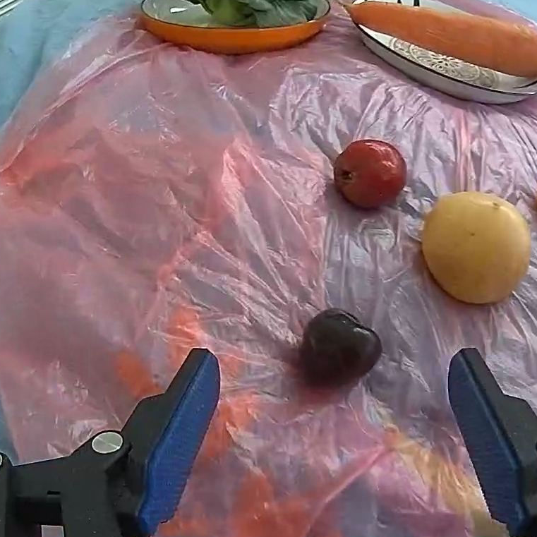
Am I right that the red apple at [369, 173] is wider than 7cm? nope
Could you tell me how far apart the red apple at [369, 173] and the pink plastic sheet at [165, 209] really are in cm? around 9.4cm
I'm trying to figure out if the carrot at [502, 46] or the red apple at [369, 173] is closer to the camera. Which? the red apple
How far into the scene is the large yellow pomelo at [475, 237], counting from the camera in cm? around 17.3cm
